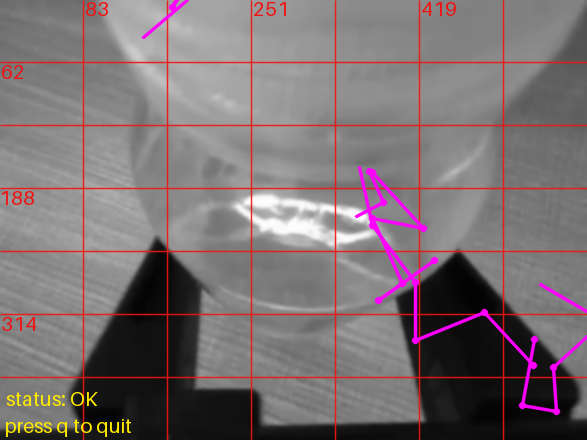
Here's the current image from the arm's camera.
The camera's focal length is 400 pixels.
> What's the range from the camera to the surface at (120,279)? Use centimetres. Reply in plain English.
20.0 cm or so.
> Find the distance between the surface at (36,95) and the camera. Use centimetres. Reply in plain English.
I'd estimate 23.7 cm.
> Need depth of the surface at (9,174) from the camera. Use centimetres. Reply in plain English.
21.8 cm or so.
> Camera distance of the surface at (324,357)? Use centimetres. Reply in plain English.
The camera is 19.1 cm from the surface at (324,357).
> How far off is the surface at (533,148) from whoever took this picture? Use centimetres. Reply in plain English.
Depth: 23.4 cm.
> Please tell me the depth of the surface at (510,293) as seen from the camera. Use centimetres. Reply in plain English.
Maybe 20.4 cm.
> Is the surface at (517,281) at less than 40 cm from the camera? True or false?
true
